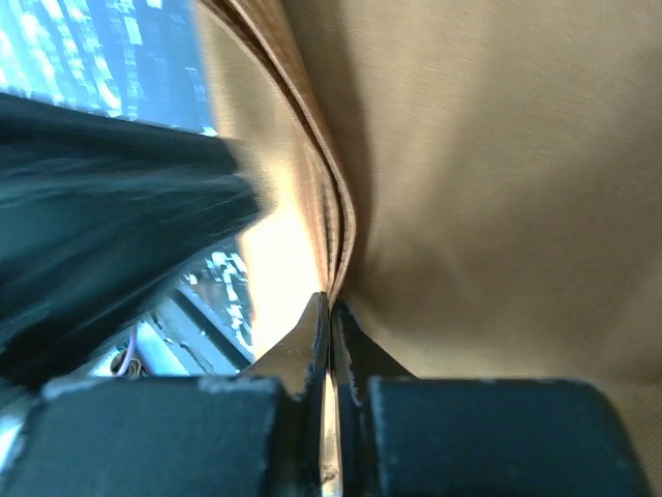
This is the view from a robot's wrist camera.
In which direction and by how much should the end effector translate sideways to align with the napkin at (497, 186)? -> 3.7 centimetres right.
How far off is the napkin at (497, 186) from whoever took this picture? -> About 8.9 centimetres.
